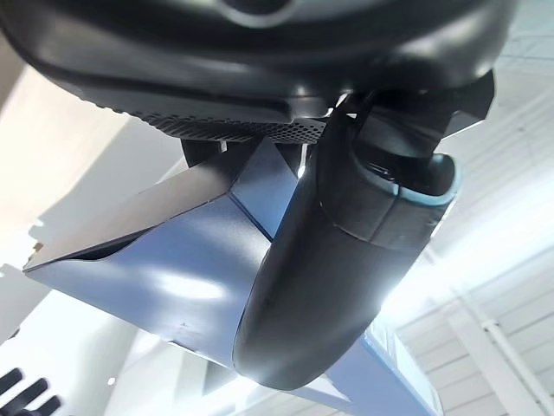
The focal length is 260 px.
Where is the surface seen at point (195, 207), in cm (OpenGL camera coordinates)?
(-3.2, 0.5, -9.2)

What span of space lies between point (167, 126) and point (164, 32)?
5.3 cm

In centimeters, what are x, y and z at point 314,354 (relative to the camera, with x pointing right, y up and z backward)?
(0.9, -3.9, -7.7)

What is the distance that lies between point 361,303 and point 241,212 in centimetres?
4.8

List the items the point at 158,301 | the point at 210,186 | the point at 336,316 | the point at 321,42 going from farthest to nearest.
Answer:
the point at 158,301 > the point at 210,186 > the point at 336,316 > the point at 321,42

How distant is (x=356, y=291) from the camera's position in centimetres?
6.0

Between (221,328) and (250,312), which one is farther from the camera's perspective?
(221,328)

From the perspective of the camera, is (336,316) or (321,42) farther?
(336,316)

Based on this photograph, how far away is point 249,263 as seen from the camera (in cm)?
10.8

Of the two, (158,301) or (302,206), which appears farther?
(158,301)

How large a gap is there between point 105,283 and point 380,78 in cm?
17.8

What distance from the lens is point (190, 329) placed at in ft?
0.549

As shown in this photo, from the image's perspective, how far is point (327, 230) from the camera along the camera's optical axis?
0.053m

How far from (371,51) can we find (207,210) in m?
0.069

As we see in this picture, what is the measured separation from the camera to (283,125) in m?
0.096

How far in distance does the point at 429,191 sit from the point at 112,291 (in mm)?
182

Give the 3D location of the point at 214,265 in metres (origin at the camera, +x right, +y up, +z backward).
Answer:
(-0.031, -0.019, -0.112)

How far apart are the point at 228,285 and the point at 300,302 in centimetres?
6.5

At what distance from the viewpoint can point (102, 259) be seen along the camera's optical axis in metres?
0.134

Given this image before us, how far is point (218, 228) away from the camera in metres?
0.096

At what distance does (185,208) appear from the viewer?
0.316 feet

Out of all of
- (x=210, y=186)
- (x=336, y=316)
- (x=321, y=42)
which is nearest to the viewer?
(x=321, y=42)

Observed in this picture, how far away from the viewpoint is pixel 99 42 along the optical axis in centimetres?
4.1
